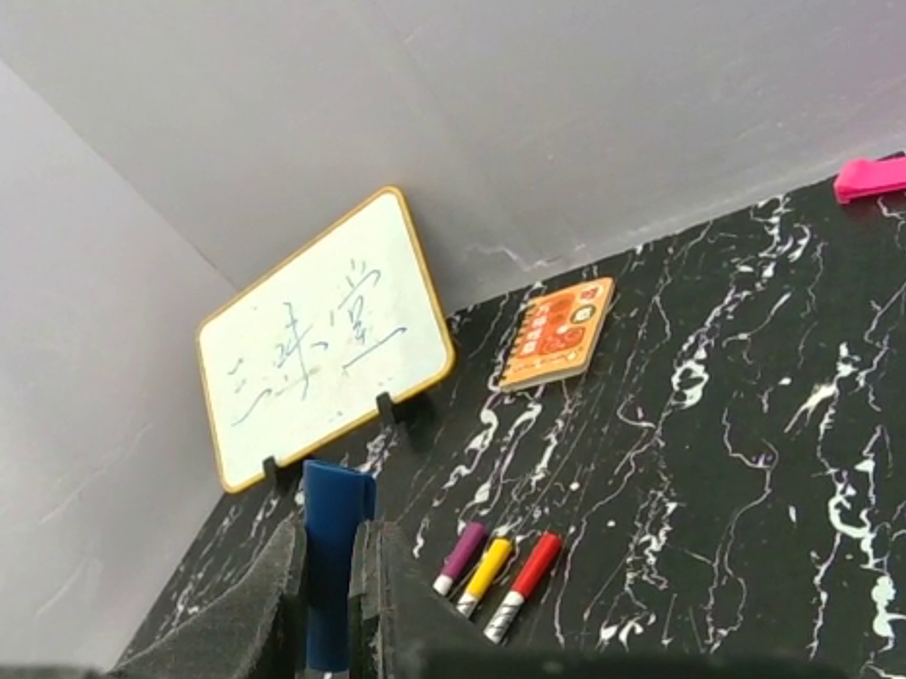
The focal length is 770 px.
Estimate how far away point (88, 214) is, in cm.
85.3
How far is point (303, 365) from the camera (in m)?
0.760
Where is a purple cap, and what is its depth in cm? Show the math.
Pixel: (470, 542)
Endpoints: (450, 575), (481, 524)
Size in the image = √((481 − 450)² + (575 − 524)²) = 60 px
True size ≈ 4.1 cm
Distance = focal length × true size / size in the image = 770 × 4.1 / 60 = 52.6 cm
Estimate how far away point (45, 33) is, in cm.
76.7
